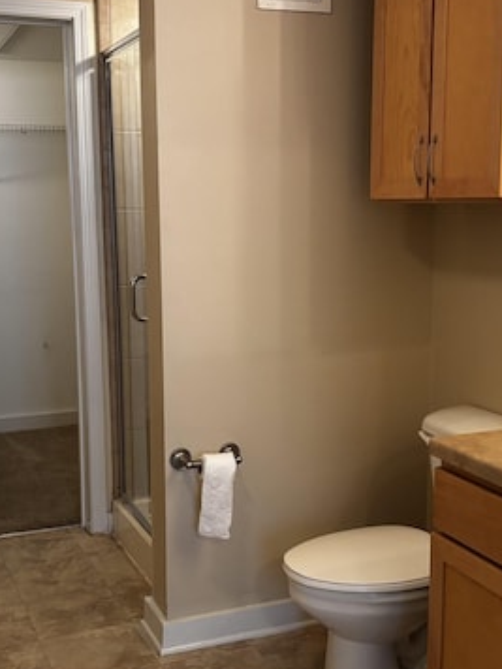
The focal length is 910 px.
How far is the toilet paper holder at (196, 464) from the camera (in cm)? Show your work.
Opposite edges: (169, 462), (241, 454)
Physical size ≈ 22.1 cm
Apparent size = sqrt((241 - 169)^2 + (462 - 454)^2) = 72 px
Depth = focal length * physical size / apparent size = 910 * 22.1 / 72 = 279.3 cm
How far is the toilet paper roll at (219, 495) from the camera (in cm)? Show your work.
Opposite edges: (219, 452), (215, 539)
Physical size ≈ 26.3 cm
Apparent size = sqrt((219 - 215)^2 + (539 - 452)^2) = 87 px
Depth = focal length * physical size / apparent size = 910 * 26.3 / 87 = 275.1 cm
